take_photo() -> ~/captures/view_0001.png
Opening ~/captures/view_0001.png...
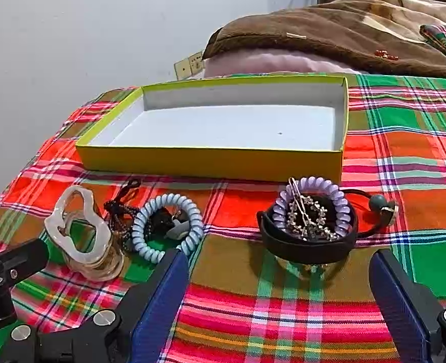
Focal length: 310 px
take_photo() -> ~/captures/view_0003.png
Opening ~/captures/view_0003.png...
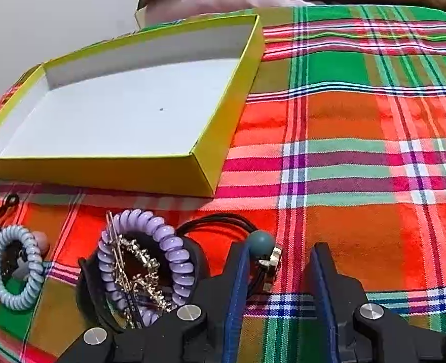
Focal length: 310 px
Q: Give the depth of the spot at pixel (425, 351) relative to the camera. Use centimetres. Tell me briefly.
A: It's about 5.6 cm away.
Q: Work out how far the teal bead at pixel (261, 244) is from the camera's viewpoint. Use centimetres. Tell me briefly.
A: I'd say 12.2 cm.
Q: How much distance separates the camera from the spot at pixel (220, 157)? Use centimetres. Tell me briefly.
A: Roughly 16.6 cm.
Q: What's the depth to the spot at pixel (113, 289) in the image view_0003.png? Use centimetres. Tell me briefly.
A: Estimated at 12.9 cm.
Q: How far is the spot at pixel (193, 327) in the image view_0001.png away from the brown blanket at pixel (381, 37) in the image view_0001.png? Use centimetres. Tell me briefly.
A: Just about 69.6 cm.
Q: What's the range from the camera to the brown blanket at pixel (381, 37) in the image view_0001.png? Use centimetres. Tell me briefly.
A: The depth is 58.9 cm.
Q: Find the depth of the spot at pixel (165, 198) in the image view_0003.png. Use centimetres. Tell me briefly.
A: 17.3 cm from the camera.
